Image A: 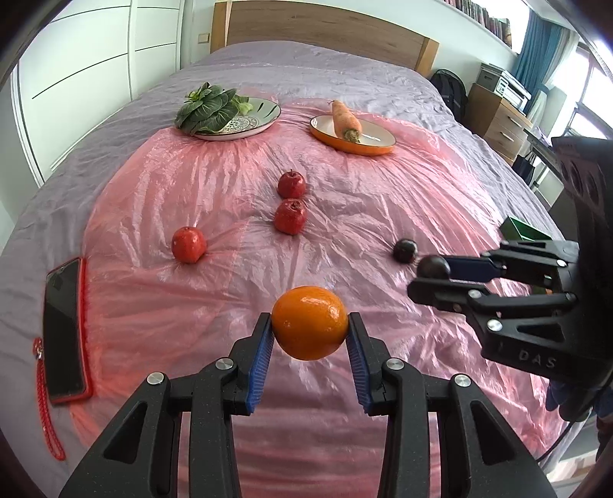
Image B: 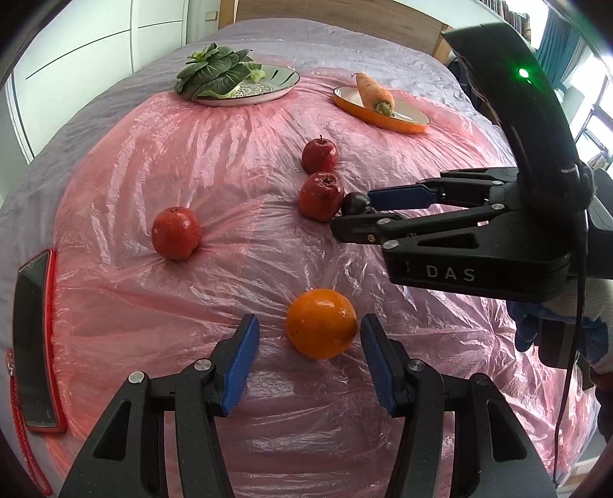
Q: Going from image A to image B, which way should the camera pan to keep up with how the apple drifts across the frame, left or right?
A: Left.
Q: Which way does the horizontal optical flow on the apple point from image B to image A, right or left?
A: Right.
